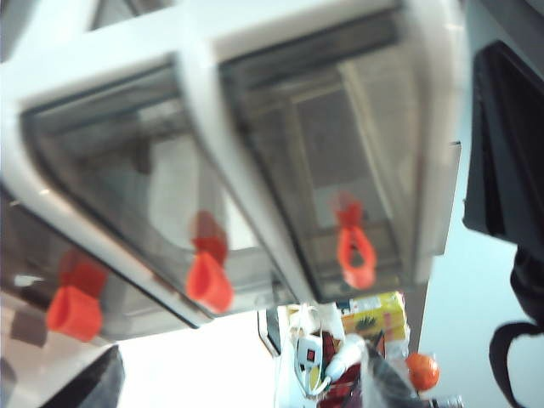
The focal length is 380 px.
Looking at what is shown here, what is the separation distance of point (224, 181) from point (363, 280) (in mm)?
55

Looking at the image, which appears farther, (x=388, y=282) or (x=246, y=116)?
(x=388, y=282)

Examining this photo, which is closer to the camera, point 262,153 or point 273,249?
point 262,153

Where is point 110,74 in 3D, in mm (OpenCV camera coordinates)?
(-36, -28, 83)

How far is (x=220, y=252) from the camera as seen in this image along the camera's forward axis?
0.131 metres

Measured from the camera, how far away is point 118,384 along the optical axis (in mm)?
94

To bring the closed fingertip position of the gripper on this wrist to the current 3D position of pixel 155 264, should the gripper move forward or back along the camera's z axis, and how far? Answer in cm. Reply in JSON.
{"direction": "forward", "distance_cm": 3.9}

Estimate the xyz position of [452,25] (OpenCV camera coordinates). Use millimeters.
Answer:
(35, -36, 78)

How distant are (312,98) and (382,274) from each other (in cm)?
9.0

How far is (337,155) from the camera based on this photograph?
0.322 feet

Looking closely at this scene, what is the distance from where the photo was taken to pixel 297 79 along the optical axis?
8.2cm

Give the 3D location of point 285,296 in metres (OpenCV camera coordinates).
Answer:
(0.003, 0.039, 0.163)

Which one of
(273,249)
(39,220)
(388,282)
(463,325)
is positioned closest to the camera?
(39,220)

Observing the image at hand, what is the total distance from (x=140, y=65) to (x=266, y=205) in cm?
4.7

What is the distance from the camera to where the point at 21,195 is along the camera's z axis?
0.092 m

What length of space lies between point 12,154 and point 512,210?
0.172 m

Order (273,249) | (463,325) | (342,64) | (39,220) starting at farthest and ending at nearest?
(463,325)
(273,249)
(39,220)
(342,64)

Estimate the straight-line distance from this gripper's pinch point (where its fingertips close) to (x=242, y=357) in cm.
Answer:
34.0

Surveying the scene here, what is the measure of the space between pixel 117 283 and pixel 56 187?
0.051 m

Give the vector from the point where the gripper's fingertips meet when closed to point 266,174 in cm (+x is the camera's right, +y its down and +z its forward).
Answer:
(0.6, -4.6, 0.5)

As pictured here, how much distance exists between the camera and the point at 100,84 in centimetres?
8.4

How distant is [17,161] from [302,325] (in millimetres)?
624

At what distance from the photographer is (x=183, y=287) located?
15.0 cm

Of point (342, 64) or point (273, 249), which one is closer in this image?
point (342, 64)

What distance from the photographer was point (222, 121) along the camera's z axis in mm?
84

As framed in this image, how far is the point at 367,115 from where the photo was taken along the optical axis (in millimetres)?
89

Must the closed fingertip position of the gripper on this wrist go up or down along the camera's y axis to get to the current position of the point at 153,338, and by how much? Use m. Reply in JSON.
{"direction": "down", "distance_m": 0.045}
